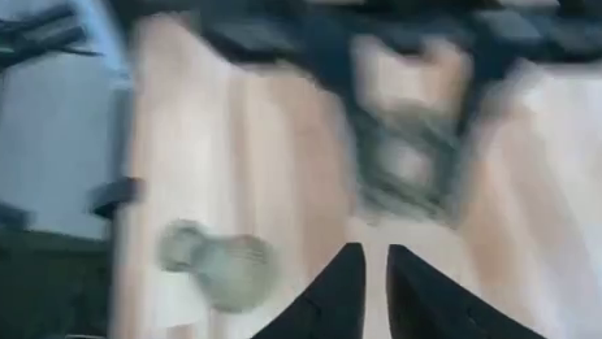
(1) Estimate the distance from the camera to the point at (89, 103). Report lengths in m.
Solution: 0.544
(2) How much farther from the camera is the point at (238, 301) than the point at (475, 74)? Report lengths in m.
Solution: 0.204
(3) camera to the point at (161, 70) distance pls
Report lengths in m.
Solution: 0.525
(4) Depth estimate for the point at (139, 221), please. Report lengths in m.
Solution: 0.435
(5) i need the depth for the point at (336, 313)
Report lengths in m.
Solution: 0.067
(6) Find the depth of the point at (559, 277). Report lengths in m.
Solution: 0.285
